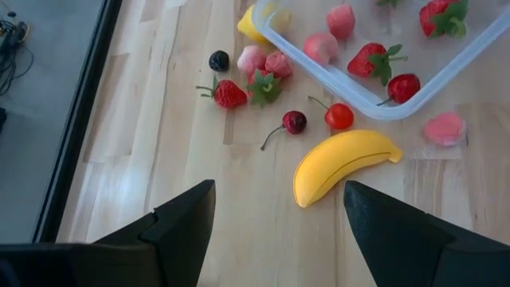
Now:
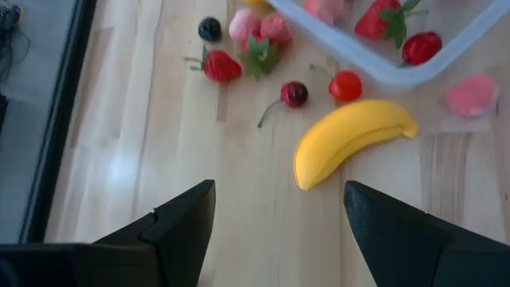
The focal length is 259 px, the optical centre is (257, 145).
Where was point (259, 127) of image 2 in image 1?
[262, 149]
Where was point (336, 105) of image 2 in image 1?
[331, 133]
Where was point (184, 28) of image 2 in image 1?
[196, 58]
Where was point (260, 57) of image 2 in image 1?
[265, 89]
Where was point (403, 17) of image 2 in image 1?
[388, 61]
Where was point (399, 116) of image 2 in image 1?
[385, 144]
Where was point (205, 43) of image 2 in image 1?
[215, 73]
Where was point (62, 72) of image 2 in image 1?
[79, 93]
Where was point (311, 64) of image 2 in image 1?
[309, 97]
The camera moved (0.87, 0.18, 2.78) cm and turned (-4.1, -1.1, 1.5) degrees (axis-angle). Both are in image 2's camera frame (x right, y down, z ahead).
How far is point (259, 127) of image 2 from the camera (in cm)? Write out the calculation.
Same point in image 1: (262, 149)
Lens distortion: small
With the camera's turn undone = (262, 149) rotated by (4.1, 1.1, -1.5) degrees = (267, 130)
Parallax in x = 267 - 259 = 8 px, too small to triangulate
Depth ≈ 24.0 cm
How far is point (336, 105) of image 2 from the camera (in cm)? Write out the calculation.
Same point in image 1: (331, 133)
Lens distortion: small
With the camera's turn undone = (331, 133) rotated by (4.1, 1.1, -1.5) degrees = (336, 112)
Parallax in y = 112 - 105 = 7 px, too small to triangulate
Depth ≈ 21.8 cm
